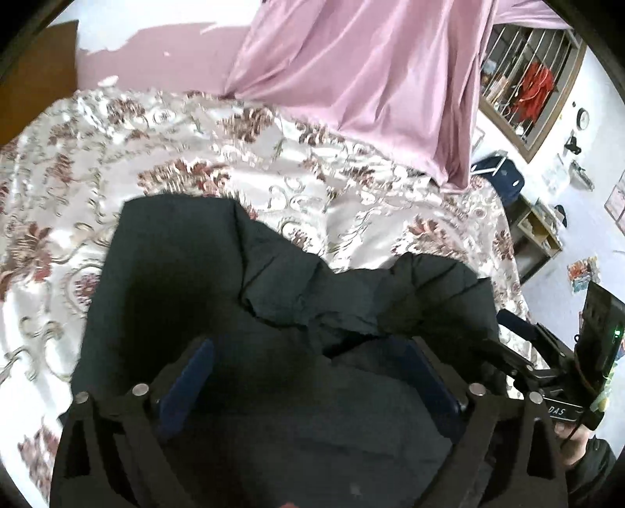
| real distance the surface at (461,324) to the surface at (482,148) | 1.25 m. |
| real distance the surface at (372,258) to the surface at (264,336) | 0.24 m. |
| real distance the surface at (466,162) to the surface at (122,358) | 1.15 m. |
